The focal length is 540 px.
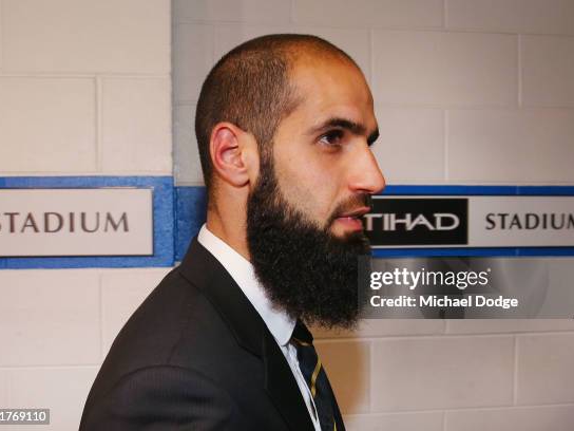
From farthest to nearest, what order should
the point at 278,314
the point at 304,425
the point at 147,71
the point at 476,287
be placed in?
1. the point at 476,287
2. the point at 147,71
3. the point at 278,314
4. the point at 304,425

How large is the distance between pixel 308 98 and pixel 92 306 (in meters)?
0.88

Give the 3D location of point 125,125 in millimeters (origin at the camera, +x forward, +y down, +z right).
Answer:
(1408, -232, -416)

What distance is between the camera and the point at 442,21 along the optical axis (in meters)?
1.63

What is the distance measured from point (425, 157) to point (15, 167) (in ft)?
3.70

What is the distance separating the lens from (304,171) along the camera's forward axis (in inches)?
35.5

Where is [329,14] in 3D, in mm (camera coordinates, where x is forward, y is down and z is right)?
(1583, -586, 125)

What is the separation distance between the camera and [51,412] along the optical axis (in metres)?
1.44

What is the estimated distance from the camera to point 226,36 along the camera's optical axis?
155cm

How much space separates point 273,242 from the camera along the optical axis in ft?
2.97

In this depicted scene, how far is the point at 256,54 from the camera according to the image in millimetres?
924

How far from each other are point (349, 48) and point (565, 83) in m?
0.69

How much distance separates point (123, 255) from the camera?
4.68 feet

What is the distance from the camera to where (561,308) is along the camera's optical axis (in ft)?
5.47

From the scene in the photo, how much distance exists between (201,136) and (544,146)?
117cm

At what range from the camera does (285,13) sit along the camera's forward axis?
1573 millimetres

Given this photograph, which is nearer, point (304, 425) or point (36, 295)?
point (304, 425)

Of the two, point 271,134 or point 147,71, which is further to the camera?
point 147,71

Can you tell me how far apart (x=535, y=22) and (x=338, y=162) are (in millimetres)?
1128

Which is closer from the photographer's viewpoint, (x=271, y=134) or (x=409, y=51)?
(x=271, y=134)

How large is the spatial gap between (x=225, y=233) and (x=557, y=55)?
131cm

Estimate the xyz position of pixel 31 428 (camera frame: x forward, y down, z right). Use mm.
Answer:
(1430, 552, -664)

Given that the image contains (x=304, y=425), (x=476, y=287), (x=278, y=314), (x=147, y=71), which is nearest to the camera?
(x=304, y=425)
